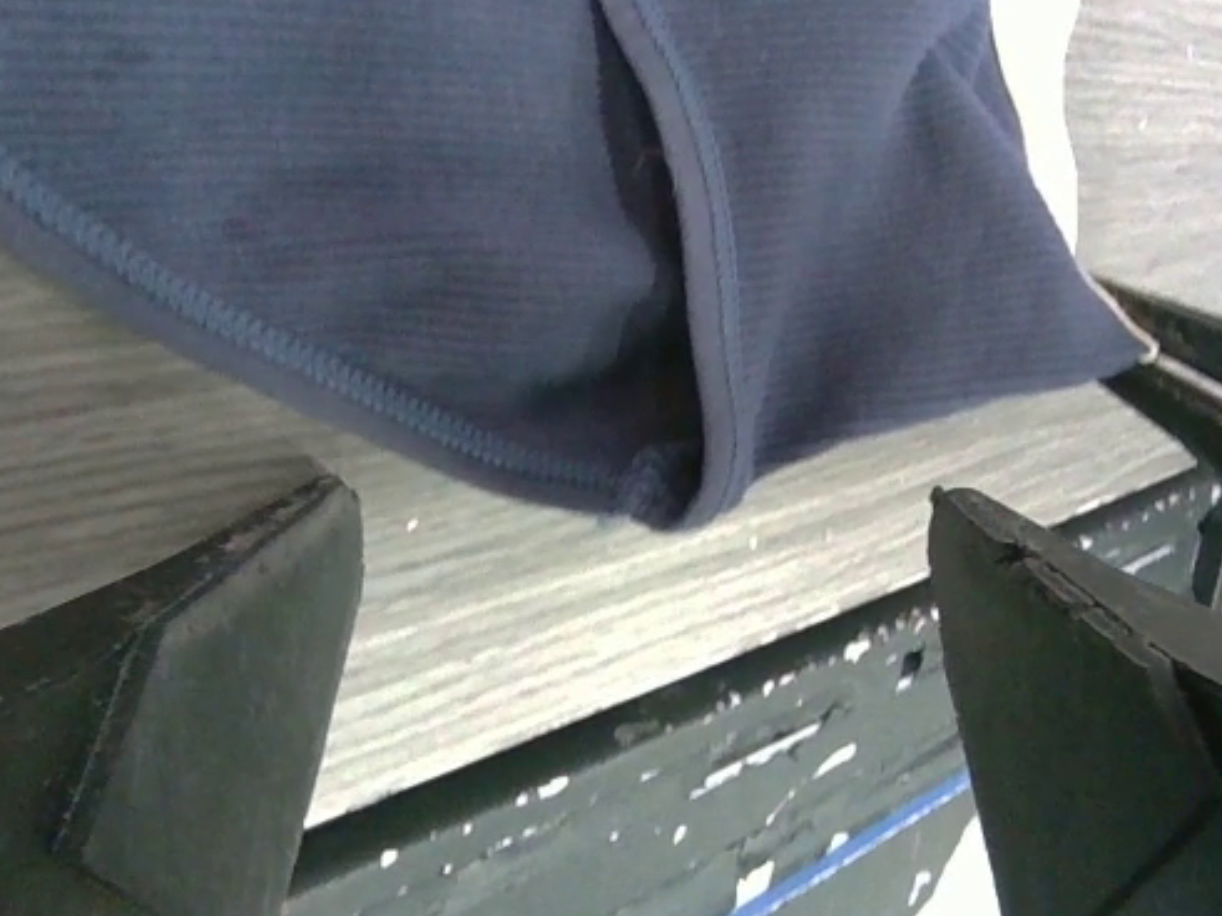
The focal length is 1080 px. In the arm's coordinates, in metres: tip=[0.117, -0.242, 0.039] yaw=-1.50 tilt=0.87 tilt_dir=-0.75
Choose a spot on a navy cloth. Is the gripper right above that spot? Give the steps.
Navy cloth: at (461, 85)
Spot straight below the gripper: (577, 482)
Error right in the picture ≈ -0.011 m
Error up in the picture ≈ 0.057 m
Picture right, in the arm's axes = (cos(yaw), sin(yaw)) = (cos(-1.50), sin(-1.50)) = (0.071, -0.997)
Picture up, in the arm's axes = (-sin(yaw), cos(yaw)) = (0.997, 0.071)
Move = error right × picture right + error up × picture up = -0.011 × (0.071, -0.997) + 0.057 × (0.997, 0.071) = (0.056, 0.015) m
Target = tip + move = (0.117, -0.242) + (0.056, 0.015) = (0.173, -0.227) m
Distance to move = √(0.056² + 0.015²) = 0.058 m
Lined up (within 0.02 m)? 0.058 ≥ 0.02, so no
